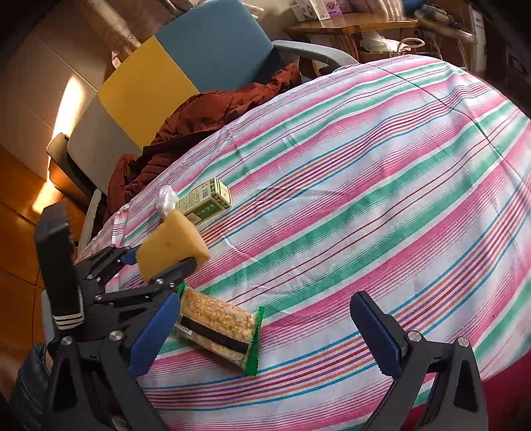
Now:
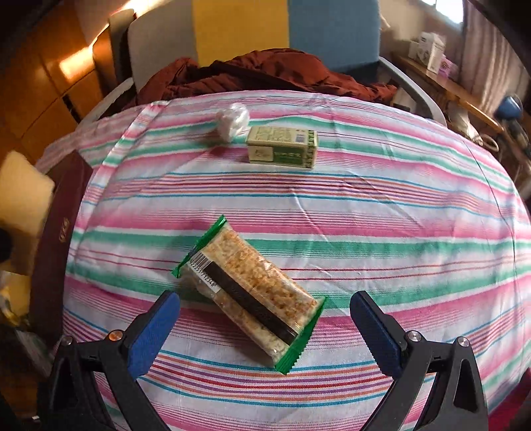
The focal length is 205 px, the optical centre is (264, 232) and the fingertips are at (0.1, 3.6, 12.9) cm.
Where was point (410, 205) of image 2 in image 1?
[324, 180]
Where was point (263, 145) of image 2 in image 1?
[187, 214]
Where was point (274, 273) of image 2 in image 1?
[218, 306]
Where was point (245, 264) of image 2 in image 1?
[200, 309]
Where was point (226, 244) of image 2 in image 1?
[187, 300]
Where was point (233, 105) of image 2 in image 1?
[161, 191]
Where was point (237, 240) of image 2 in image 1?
[192, 295]
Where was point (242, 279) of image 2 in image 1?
[201, 319]
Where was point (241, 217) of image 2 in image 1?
[196, 275]
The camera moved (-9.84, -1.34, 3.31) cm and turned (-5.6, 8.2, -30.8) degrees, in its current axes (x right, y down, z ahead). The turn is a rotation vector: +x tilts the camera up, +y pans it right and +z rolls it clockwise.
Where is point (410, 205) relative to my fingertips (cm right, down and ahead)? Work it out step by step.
In image 1: (324, 180)
Lens distortion: too large to triangulate
Depth ~ 18.0 cm
Right of the camera ~ 15.9 cm
Down from the camera ~ -2.9 cm
From the fingertips = (right, down, depth) - fingertips = (15.9, -2.9, 18.0) - (0.1, 3.6, 12.9) = (15.8, -6.5, 5.1) cm
Between the fingers? no
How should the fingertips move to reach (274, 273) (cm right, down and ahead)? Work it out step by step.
In image 1: (218, 306)
Lens distortion: too large to triangulate
Depth ~ 13.8 cm
Right of the camera = (x - centre x) * depth / focal length = (274 - 264) * 13.8 / 205 = 0.7 cm
Down from the camera = (y - centre y) * depth / focal length = (273 - 232) * 13.8 / 205 = 2.8 cm
From the fingertips = (right, down, depth) - fingertips = (0.7, 2.8, 13.8) - (0.1, 3.6, 12.9) = (0.6, -0.8, 0.9) cm
Between the fingers? maybe
